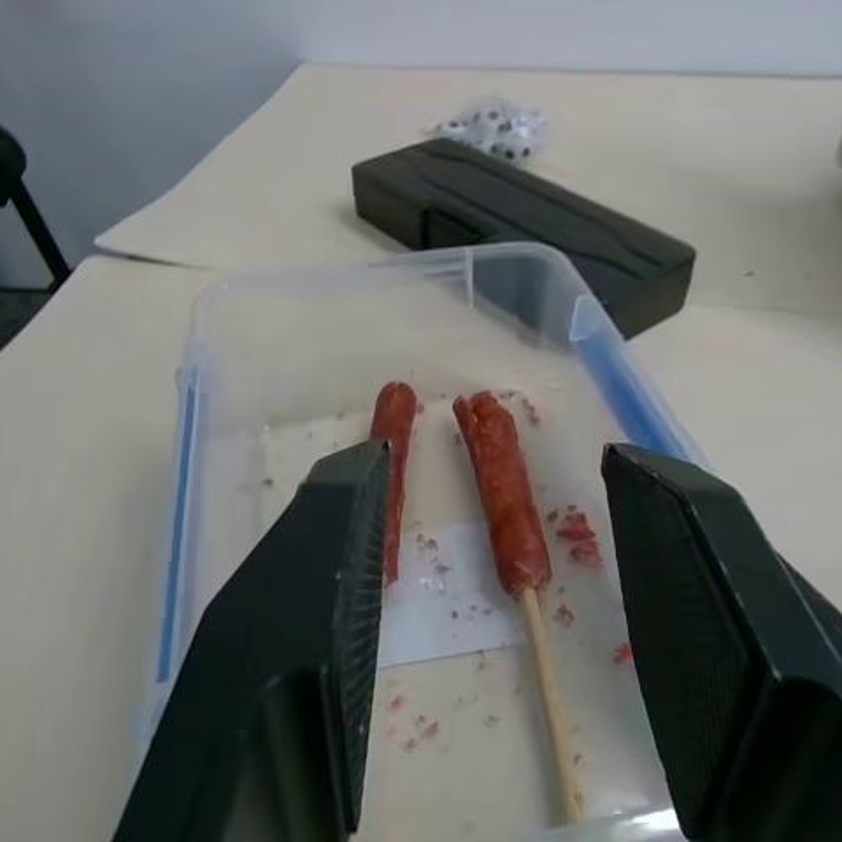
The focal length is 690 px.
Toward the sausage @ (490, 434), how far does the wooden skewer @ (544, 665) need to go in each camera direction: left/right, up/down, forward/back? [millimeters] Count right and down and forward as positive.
(-12, -67, +62)

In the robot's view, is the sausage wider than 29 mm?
no

